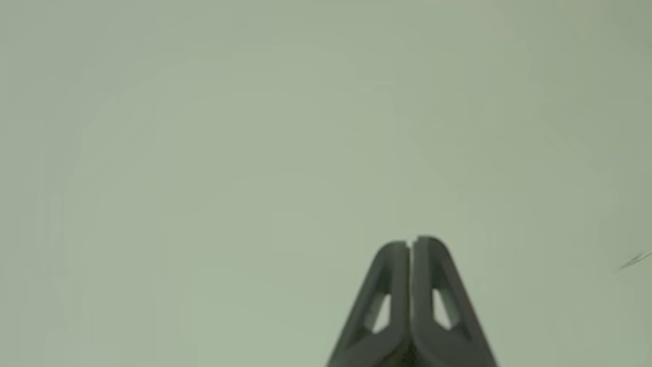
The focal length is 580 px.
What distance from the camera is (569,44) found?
540mm

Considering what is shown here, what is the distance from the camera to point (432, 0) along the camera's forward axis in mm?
517

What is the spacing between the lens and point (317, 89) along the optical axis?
538 millimetres

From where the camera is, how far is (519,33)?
0.533 metres

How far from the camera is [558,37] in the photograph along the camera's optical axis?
0.536 meters

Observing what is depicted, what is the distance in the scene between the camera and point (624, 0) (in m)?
0.520

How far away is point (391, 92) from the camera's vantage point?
0.548m

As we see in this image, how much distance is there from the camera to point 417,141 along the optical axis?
568 millimetres

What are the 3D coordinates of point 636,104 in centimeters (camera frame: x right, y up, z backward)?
(31.7, 8.2, -57.1)

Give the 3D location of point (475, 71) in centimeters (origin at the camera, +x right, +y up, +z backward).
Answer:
(14.3, 10.7, -54.8)

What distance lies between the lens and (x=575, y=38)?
536 mm
